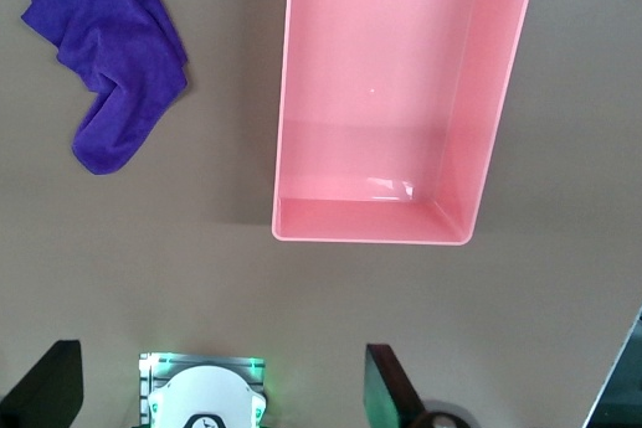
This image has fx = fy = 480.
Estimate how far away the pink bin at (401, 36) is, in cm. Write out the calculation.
True size ≈ 24.7 cm
Edges: (282, 89), (501, 103)
Apparent size = √((501 − 282)² + (103 − 89)²) = 219 px
Distance from the camera = focal length × true size ÷ apparent size = 480 × 24.7 ÷ 219 = 54.1 cm
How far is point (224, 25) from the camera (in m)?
0.568
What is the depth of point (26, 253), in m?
0.673
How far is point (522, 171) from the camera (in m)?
0.647
